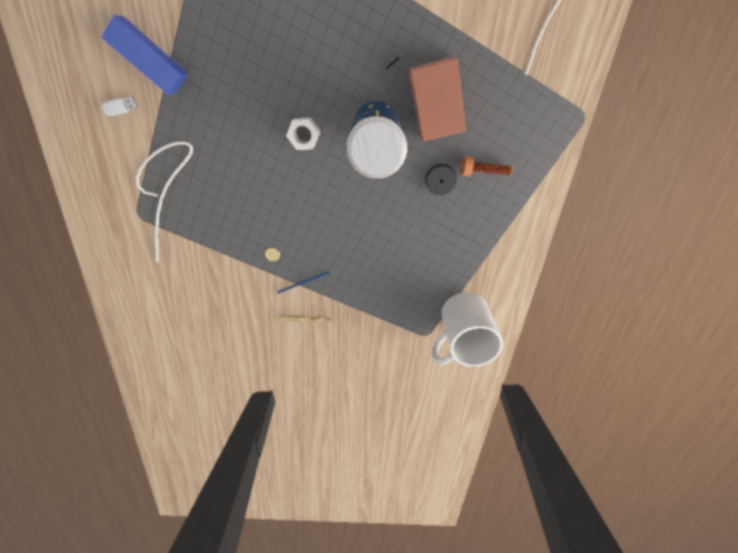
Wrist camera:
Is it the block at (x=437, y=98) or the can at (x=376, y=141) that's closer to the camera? The can, by the look of it.
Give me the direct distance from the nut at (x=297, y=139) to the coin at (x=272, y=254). That's roughly 6.3 inches.
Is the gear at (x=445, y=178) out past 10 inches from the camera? Yes
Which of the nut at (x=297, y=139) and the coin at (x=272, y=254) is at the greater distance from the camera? The coin lies farther out.
